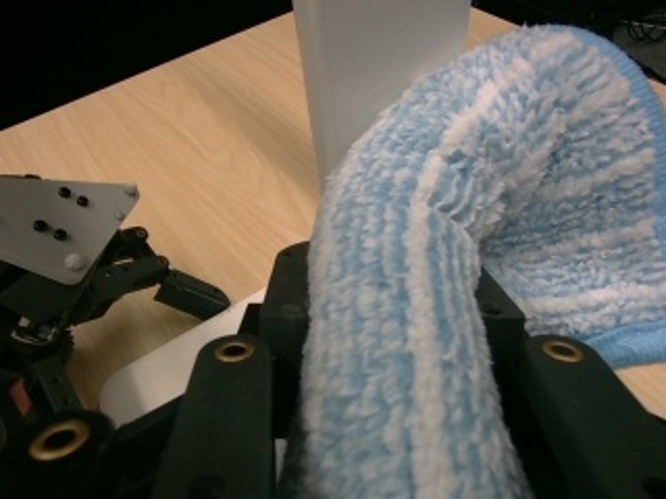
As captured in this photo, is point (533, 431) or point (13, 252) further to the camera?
point (13, 252)

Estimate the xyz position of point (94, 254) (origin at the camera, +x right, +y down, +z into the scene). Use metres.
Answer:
(-0.090, 0.002, 0.171)

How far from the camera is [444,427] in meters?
0.06

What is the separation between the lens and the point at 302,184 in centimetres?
35.9

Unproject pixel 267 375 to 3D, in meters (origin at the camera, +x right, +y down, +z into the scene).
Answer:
(-0.010, 0.019, 0.067)

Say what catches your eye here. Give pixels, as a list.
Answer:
- stem (379, 71)
- cloth (517, 208)

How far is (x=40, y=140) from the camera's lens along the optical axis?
0.41 metres

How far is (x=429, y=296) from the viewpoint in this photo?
69 mm

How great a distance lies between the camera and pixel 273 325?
3.00 inches

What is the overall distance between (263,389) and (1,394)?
0.545 ft

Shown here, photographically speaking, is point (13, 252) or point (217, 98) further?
point (217, 98)

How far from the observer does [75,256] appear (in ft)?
0.53

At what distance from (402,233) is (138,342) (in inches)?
9.83

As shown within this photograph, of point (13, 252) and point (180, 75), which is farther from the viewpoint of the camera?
point (180, 75)

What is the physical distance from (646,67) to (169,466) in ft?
6.54

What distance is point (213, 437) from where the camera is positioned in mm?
55

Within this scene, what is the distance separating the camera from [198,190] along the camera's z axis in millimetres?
361

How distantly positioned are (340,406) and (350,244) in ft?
0.09
